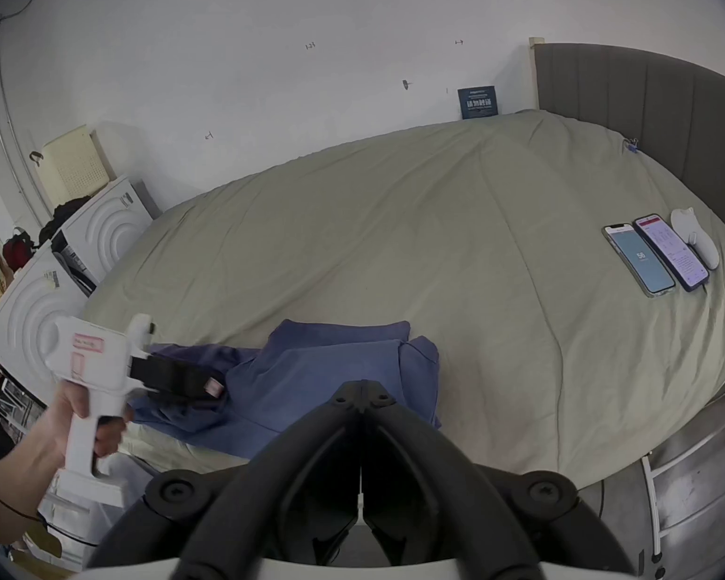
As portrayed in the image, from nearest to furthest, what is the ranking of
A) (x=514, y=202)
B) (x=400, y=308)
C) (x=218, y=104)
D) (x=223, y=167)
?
1. (x=400, y=308)
2. (x=514, y=202)
3. (x=218, y=104)
4. (x=223, y=167)

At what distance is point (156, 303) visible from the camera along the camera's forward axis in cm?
51.5

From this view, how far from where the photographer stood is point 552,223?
0.348m

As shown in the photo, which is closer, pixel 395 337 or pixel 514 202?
pixel 395 337

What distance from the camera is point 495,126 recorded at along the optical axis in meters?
0.698

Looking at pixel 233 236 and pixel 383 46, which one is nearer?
pixel 233 236

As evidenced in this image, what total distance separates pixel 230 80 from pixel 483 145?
3.703 ft

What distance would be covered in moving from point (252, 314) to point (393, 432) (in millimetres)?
367

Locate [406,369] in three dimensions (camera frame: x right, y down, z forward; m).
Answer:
(0.037, 0.068, 0.220)

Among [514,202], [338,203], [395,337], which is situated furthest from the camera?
[338,203]

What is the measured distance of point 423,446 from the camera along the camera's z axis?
0.066m

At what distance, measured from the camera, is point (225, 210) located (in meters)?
0.806

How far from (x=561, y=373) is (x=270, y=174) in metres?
1.093

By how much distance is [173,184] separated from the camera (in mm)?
1238

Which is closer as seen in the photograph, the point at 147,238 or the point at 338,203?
the point at 338,203

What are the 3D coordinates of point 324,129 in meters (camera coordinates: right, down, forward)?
(-0.172, -0.722, 1.050)

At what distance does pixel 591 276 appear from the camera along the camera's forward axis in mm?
268

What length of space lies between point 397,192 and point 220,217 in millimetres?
597

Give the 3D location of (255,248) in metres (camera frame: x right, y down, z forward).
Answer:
(-0.231, -0.088, 0.538)

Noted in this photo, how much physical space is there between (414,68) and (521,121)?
500 mm

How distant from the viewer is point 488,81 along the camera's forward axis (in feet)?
2.733

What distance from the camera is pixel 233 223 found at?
0.682 m

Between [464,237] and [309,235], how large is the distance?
0.290 m
